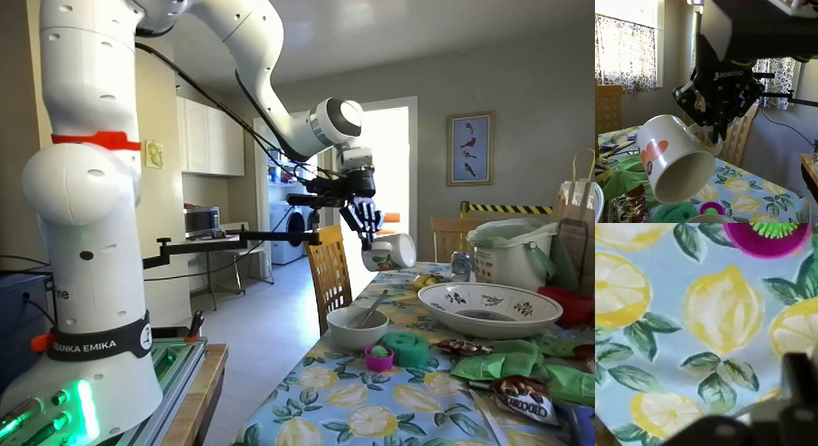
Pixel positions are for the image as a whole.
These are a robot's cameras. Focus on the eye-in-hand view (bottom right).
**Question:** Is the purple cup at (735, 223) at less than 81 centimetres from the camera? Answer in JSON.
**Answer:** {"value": true}

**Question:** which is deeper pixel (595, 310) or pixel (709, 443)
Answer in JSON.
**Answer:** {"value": "pixel (595, 310)"}

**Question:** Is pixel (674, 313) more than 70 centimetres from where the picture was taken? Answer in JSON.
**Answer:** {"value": false}

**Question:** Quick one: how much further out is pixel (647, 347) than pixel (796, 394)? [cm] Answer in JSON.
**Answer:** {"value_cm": 36.3}

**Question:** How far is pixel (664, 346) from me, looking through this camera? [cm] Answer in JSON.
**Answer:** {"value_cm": 50.1}

